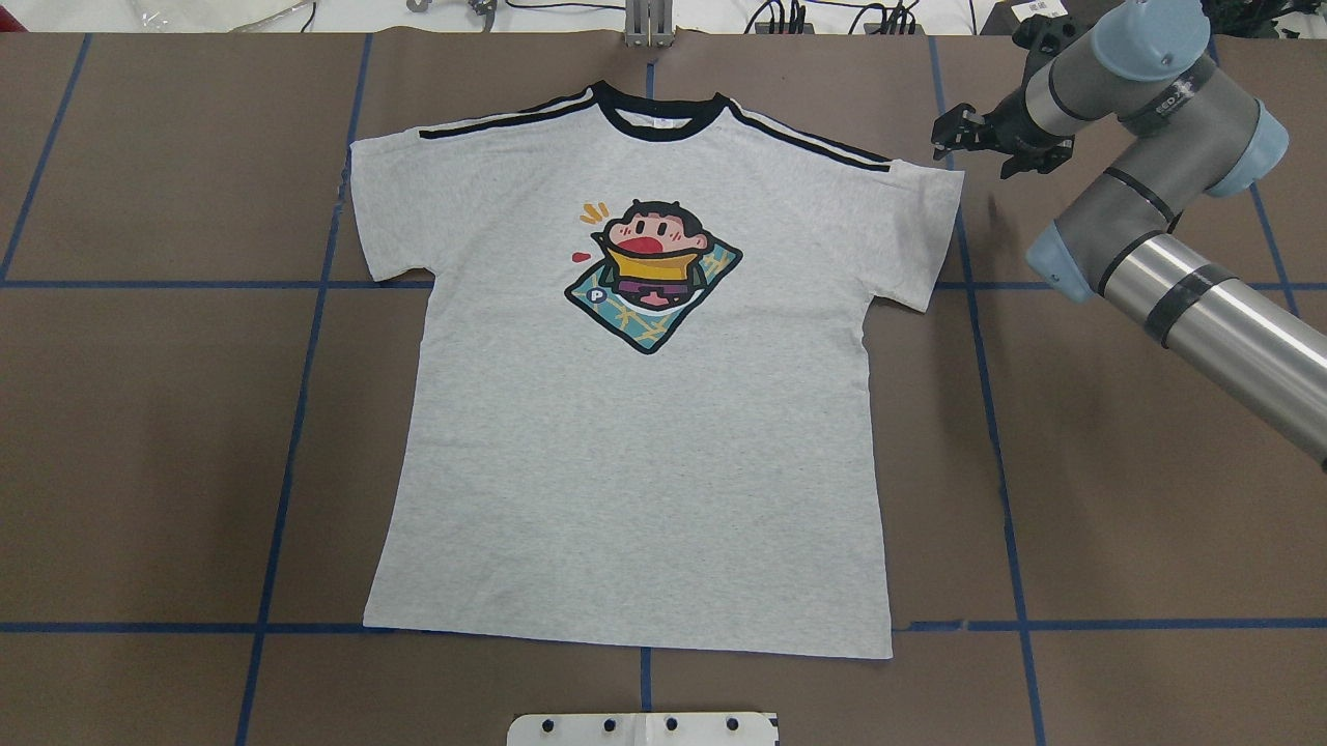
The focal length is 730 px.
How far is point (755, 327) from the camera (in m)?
0.877
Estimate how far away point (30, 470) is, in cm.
80.0
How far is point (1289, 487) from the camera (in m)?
0.821
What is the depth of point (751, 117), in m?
0.979
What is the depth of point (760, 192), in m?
0.946
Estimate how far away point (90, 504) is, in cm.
79.3
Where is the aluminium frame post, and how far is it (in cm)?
(649, 23), 99.2 cm
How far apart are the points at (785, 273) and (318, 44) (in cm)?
73.8
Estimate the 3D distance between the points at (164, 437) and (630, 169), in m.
0.639
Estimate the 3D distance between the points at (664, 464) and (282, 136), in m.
0.684
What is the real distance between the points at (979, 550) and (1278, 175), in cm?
68.8
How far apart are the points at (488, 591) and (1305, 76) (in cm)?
130.1
